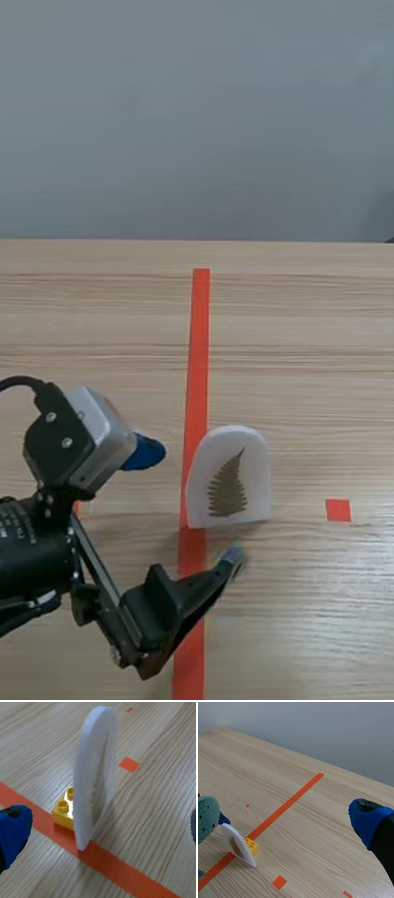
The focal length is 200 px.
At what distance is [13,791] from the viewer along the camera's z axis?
19.9cm

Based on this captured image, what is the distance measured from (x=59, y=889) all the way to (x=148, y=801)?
0.118m

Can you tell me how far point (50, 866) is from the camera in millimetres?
157

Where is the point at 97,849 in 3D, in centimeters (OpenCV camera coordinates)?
(-0.1, 4.3, 16.8)

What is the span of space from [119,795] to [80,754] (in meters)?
0.111

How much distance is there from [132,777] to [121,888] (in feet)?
0.386

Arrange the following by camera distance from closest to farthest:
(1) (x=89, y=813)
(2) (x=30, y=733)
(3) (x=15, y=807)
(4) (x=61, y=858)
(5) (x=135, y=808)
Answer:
(3) (x=15, y=807), (1) (x=89, y=813), (4) (x=61, y=858), (5) (x=135, y=808), (2) (x=30, y=733)

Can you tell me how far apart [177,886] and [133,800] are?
0.088 m

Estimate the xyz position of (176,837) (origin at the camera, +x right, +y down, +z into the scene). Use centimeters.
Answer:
(7.2, 3.5, 18.0)

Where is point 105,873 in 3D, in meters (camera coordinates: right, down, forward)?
(0.006, 0.059, 0.156)

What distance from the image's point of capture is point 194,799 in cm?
20.8

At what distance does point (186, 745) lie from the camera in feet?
0.861

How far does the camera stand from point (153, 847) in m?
0.172

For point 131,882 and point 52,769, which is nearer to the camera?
point 131,882

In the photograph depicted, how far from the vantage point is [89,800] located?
0.127 m

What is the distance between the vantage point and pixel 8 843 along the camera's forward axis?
91mm

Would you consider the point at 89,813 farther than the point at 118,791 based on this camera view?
No

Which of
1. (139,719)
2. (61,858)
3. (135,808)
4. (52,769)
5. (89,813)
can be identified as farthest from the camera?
(139,719)

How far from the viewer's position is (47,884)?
0.149 metres

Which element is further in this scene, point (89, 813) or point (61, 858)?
point (61, 858)

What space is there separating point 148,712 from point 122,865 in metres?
0.241

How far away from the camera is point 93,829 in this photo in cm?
17.0

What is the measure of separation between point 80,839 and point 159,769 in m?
0.138
